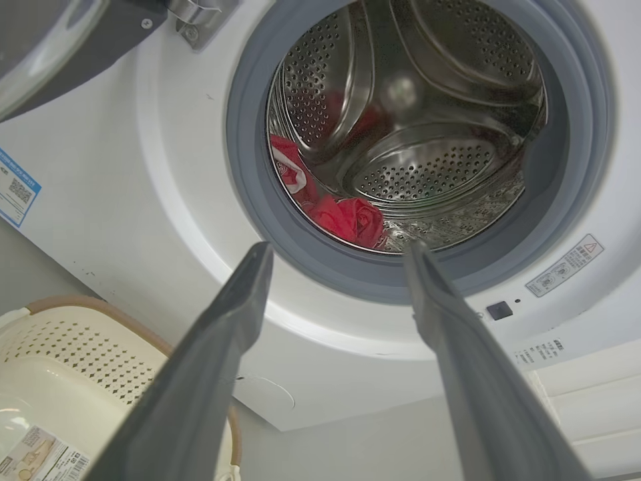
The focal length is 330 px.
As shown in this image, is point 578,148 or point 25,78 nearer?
point 25,78

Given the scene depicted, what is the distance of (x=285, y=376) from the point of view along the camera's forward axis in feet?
1.662

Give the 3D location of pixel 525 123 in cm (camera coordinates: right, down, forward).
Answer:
(39.1, -22.4, 59.3)

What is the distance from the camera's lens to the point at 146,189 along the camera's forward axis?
36.3 centimetres

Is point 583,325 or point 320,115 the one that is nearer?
point 583,325

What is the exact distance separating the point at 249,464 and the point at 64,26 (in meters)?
0.645

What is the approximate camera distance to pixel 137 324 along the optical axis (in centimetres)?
40.1

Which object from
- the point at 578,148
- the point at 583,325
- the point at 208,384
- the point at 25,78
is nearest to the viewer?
the point at 208,384

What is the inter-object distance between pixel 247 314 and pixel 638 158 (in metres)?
0.338

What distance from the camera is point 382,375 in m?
0.451

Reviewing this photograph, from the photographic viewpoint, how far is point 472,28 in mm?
532

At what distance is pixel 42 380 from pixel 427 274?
1.755ft

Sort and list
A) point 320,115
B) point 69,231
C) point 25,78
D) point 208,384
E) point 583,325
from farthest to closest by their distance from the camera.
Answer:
point 320,115 → point 69,231 → point 583,325 → point 25,78 → point 208,384

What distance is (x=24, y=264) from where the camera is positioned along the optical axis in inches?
18.71

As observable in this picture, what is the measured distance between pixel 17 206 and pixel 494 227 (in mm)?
594

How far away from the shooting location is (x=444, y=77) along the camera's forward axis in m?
0.582

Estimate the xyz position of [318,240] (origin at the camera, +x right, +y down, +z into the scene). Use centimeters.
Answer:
(-0.3, 0.1, 43.4)

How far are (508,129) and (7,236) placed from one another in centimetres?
84.9

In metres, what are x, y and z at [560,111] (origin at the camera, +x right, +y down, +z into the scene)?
(0.202, -0.108, 0.257)

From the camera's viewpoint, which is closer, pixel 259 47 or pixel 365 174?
pixel 259 47

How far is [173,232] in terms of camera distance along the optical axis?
15.34 inches

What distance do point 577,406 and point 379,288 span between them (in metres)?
2.047

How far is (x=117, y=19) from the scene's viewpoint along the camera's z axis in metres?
0.213
